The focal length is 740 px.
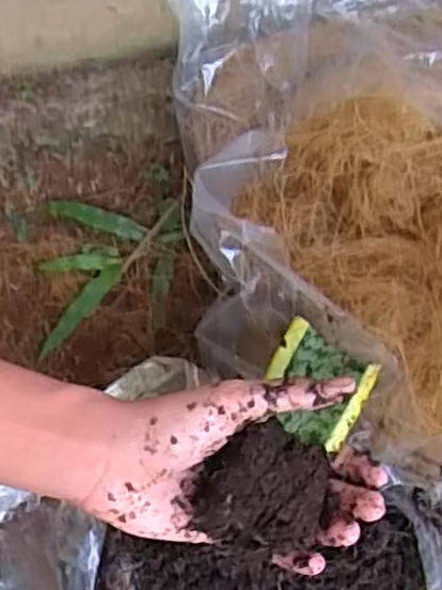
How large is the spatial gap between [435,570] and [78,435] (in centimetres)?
24.8

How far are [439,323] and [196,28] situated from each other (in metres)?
0.233

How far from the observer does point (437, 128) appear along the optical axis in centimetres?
45.0

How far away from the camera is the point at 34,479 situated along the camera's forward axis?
35.5 centimetres

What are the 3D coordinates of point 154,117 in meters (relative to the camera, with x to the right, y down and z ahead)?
(-0.049, -0.124, 0.578)

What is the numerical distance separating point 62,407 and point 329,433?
0.147m

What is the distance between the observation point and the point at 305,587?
0.463 metres

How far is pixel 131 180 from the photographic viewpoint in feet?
1.929

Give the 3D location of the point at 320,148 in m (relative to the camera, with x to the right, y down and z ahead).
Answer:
(0.057, -0.080, 0.456)

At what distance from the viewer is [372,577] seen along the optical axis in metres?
0.464

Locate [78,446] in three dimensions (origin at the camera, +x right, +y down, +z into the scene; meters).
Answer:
(-0.069, 0.074, 0.352)

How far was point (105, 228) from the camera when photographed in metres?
0.573

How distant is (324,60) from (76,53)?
0.171 meters

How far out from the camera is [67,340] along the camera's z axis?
21.50 inches

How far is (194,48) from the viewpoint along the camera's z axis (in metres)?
0.502

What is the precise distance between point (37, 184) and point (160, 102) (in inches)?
4.35

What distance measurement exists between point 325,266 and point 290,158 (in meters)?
0.069

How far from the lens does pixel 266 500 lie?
36.0 cm
